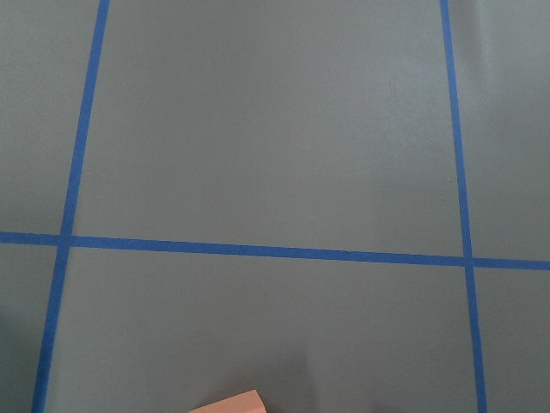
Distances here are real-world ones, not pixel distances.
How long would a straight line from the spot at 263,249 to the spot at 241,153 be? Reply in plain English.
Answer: Just about 102 millimeters.
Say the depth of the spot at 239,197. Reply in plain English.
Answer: The spot at 239,197 sits about 400 millimeters away.
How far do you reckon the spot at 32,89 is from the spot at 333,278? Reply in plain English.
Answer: 351 millimeters
